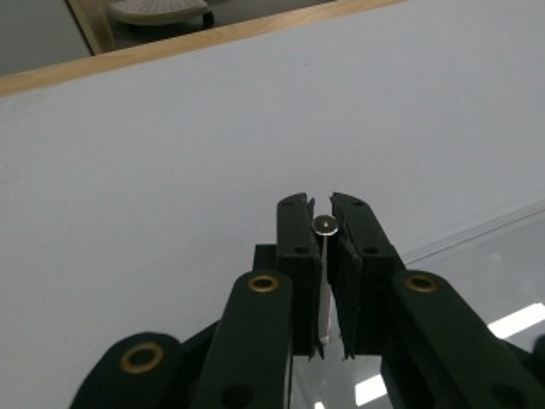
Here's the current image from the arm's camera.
Point (28, 278) is how far from the camera?
A. 16.3 centimeters
B. 4.7 centimeters
C. 8.8 centimeters
Answer:
A
What distance is the thin upright metal pin located at (326, 224) from the camera at?
A. 9.2 centimeters
B. 4.4 centimeters
C. 3.0 centimeters
D. 6.4 centimeters
Answer:
A
Can you tell how far point (50, 368) is from the camera?
A. 27.4 centimeters
B. 13.7 centimeters
Answer:
B
Please tell me the depth of point (462, 171) as seen from the camera.
A. 11.4 centimeters
B. 18.1 centimeters
C. 28.9 centimeters
D. 46.2 centimeters
Answer:
B
What's the z-distance of point (399, 229) from the camera?
A. 16.2 centimeters
B. 32.4 centimeters
C. 8.1 centimeters
Answer:
A
If I'm looking through this camera, how far away is point (19, 172)?
A. 20.9 centimeters
B. 9.2 centimeters
C. 13.8 centimeters
Answer:
A
